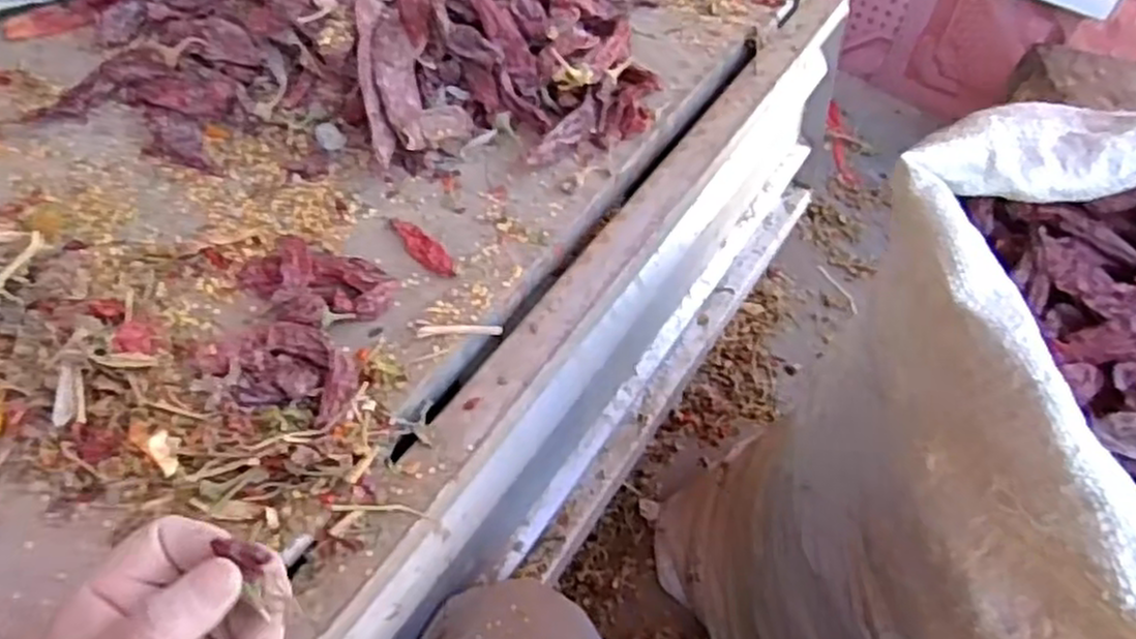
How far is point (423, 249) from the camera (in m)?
0.558
